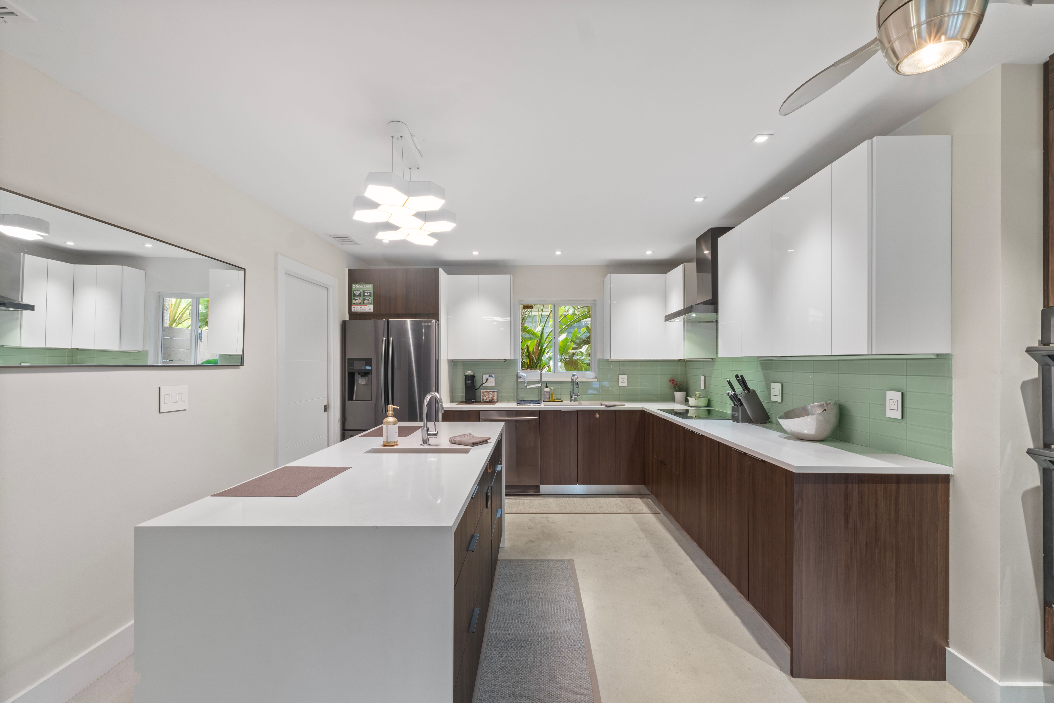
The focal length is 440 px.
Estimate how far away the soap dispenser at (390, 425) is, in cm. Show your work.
Opposite edges: (391, 404), (389, 446)
Physical span ≈ 22.6 cm
Span in pixels = sqrt((391 - 389)^2 + (446 - 404)^2) = 42 px
Distance = focal length * physical span / span in pixels = 440 * 22.6 / 42 = 236.8 cm
